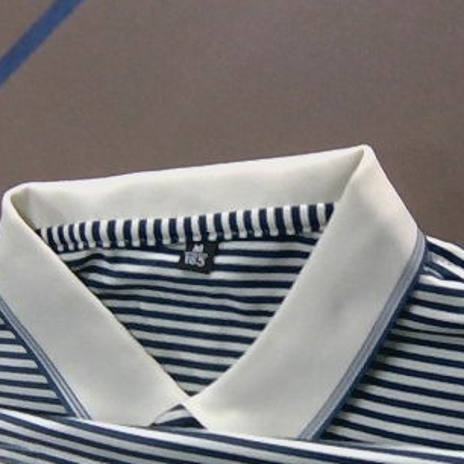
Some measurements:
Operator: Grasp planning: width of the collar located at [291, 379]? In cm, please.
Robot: I'd estimate 10.8 centimeters.
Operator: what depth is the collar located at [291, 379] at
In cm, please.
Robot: It's 27.9 centimeters away.
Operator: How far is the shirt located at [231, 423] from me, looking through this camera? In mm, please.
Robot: 281 millimeters from the camera.
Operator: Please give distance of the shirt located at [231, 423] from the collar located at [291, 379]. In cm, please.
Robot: approx 3.0 centimeters
